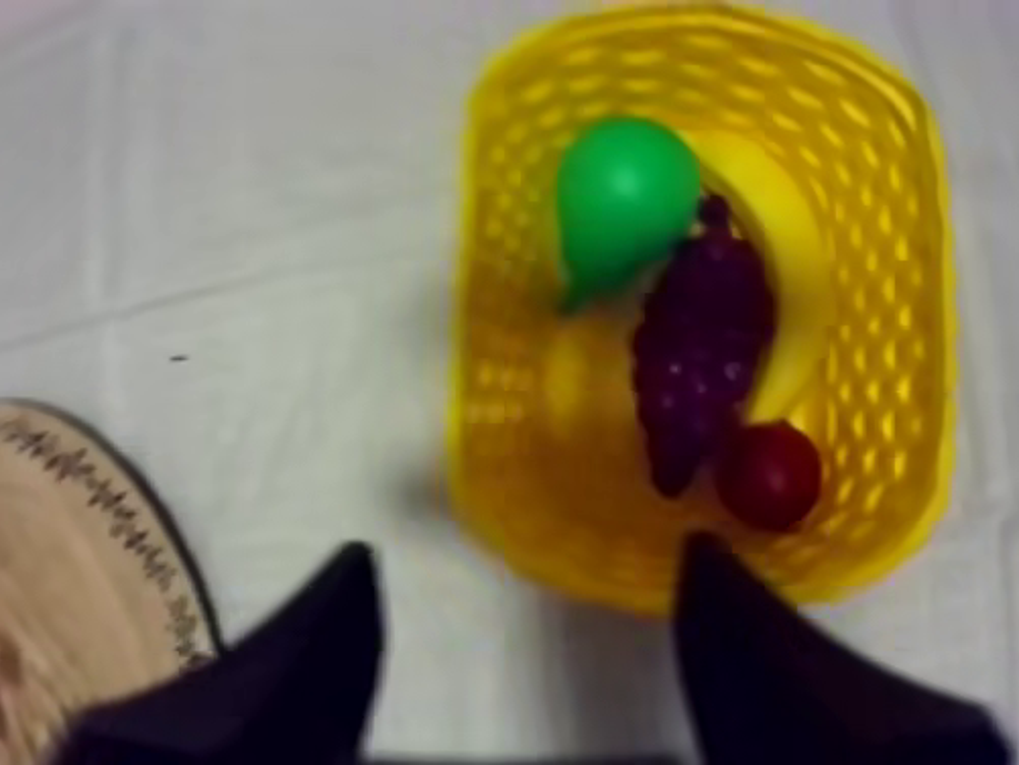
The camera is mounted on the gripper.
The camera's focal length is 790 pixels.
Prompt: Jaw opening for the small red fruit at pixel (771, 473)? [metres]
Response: ~0.045 metres

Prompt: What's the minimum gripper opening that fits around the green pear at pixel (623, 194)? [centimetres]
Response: ~5.7 centimetres

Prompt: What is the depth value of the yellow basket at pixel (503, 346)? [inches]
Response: ~11.9 inches

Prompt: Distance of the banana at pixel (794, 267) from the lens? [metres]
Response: ~0.331 metres

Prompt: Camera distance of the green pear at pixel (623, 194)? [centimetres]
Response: ~30.2 centimetres

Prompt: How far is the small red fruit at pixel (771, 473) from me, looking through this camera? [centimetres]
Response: ~32.1 centimetres

